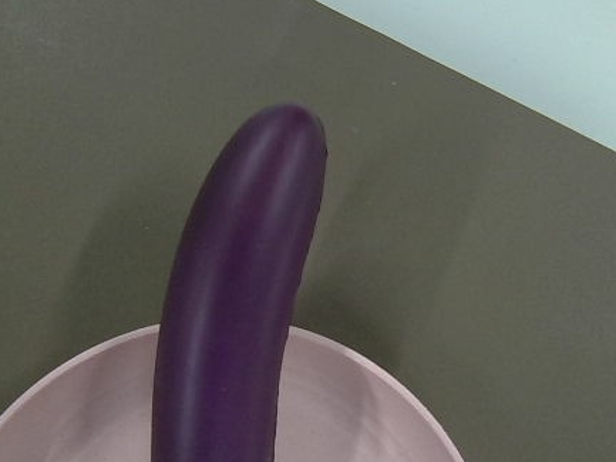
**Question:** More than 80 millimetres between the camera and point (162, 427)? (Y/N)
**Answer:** Y.

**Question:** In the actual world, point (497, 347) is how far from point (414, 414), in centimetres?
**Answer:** 5.4 centimetres.

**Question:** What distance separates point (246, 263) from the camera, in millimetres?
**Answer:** 201 millimetres.

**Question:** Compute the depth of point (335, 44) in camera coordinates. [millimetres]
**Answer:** 295 millimetres.

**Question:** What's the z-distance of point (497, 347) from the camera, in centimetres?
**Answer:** 26.8 centimetres.

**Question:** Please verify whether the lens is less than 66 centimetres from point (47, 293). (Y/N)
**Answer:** Y.

